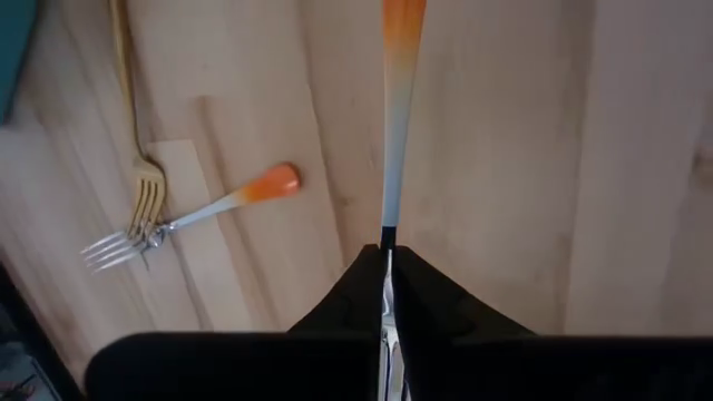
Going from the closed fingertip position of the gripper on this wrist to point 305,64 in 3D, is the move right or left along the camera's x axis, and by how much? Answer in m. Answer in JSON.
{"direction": "left", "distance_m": 0.039}

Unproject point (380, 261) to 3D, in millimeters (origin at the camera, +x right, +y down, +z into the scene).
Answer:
(6, 15, 93)

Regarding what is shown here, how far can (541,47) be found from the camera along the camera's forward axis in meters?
0.166

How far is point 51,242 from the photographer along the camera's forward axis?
329mm

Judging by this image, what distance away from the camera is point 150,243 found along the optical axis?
292 millimetres

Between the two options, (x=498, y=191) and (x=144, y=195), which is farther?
(x=144, y=195)

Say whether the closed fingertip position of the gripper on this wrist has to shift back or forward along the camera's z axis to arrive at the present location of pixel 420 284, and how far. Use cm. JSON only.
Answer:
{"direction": "back", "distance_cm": 3.1}

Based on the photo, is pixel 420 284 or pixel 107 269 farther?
pixel 107 269

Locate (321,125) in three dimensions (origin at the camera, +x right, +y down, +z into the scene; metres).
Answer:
(-0.022, -0.046, 0.211)

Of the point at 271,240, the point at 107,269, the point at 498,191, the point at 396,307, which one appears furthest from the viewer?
the point at 107,269

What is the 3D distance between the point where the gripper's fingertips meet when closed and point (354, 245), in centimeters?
13.1

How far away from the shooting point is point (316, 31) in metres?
0.190

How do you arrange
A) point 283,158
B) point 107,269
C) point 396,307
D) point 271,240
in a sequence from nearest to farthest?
1. point 396,307
2. point 283,158
3. point 271,240
4. point 107,269

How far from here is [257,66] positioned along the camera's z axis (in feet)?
0.679

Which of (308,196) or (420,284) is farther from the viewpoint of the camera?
(308,196)

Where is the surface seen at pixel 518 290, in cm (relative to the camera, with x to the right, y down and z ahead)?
(9.8, 5.3, 22.0)

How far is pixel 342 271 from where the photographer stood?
0.251m

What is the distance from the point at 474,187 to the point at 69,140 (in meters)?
0.295

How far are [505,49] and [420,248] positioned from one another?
0.395 ft

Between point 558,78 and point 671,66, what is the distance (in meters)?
0.044

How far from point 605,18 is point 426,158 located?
10.1cm

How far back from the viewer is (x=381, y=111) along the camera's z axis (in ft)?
0.650

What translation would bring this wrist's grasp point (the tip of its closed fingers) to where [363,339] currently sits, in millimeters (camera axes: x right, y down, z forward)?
(-10, -6, -74)

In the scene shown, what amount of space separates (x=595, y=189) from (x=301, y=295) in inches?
7.92

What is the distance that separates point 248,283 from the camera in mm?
280

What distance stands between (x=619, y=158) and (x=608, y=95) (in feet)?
0.106

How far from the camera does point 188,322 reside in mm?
322
